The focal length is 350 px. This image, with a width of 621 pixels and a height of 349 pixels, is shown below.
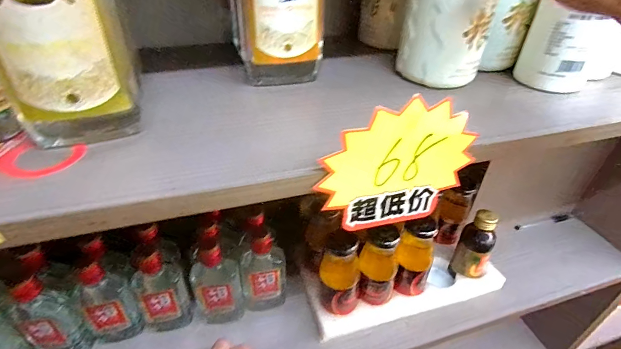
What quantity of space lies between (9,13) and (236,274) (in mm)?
339

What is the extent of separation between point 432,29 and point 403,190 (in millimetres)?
161

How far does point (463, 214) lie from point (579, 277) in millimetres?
226

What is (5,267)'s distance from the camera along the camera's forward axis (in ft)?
1.27

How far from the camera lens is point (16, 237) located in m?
0.20

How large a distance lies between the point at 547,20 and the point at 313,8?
0.23 m

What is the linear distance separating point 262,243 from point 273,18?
10.02 inches

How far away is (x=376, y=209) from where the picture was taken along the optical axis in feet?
0.89

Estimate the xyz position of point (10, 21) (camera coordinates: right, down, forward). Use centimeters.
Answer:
(-16.7, -8.5, 19.3)

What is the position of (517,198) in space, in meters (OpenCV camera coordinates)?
(0.365, 0.042, 0.613)

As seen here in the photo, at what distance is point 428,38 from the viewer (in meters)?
0.33

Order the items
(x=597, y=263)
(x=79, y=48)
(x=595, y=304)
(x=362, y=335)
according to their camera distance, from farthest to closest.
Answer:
(x=595, y=304), (x=597, y=263), (x=362, y=335), (x=79, y=48)

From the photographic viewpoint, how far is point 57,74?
21.8 centimetres

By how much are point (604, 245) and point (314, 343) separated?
0.55 meters

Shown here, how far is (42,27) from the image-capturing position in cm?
20.0

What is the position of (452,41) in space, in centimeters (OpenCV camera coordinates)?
(13.1, -12.2, 32.2)

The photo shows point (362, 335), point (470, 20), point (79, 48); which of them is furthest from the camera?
point (362, 335)

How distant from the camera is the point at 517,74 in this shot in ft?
1.24

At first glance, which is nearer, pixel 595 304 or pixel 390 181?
pixel 390 181

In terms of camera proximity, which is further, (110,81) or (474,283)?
(474,283)

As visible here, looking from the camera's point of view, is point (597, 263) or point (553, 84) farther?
point (597, 263)

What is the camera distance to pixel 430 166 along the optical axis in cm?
26.3

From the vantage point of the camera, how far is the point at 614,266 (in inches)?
22.67
